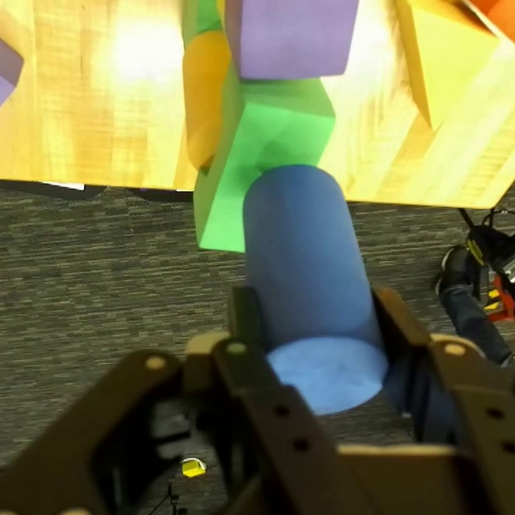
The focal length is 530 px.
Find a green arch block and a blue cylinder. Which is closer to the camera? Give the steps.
Green arch block: pixel (279, 115), depth ≈ 19.2 cm
Blue cylinder: pixel (305, 267), depth ≈ 15.7 cm
Depths: 15.7 < 19.2
Closer to the camera: blue cylinder
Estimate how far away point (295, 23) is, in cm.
16.8
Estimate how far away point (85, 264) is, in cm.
218.9
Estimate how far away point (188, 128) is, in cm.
25.3
